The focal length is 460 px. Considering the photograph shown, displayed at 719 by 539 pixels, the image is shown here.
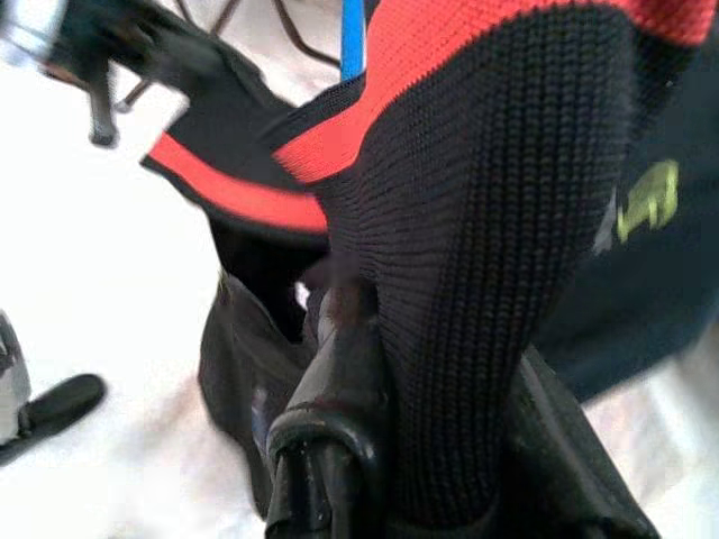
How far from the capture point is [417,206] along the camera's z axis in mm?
60

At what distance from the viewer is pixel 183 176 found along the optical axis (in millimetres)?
213

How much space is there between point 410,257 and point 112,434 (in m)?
0.809

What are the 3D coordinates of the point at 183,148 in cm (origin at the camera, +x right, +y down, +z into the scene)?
(-8.3, -5.4, 21.3)

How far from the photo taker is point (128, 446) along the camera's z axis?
710 millimetres

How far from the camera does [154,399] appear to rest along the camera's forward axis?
0.749 m

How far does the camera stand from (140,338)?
78.8 cm

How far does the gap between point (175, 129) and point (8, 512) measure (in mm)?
705

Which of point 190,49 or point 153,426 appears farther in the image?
point 153,426

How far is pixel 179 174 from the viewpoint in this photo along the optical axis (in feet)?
0.704

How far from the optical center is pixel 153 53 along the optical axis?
0.208 m

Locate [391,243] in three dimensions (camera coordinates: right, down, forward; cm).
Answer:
(0.5, -0.3, 6.7)

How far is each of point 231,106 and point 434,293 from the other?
183mm

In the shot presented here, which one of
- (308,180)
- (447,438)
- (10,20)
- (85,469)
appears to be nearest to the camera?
(447,438)

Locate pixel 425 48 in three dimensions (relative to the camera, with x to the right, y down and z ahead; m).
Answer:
(0.008, -0.028, 0.059)

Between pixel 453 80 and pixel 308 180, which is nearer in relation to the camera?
pixel 453 80

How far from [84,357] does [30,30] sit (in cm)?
70.3

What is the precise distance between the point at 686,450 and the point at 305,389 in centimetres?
113.9

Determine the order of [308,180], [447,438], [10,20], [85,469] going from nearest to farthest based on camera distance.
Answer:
[447,438]
[308,180]
[10,20]
[85,469]

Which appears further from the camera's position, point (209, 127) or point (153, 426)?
point (153, 426)

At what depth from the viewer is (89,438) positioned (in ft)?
2.293

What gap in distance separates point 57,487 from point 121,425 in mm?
111

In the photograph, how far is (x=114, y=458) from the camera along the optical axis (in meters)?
0.698
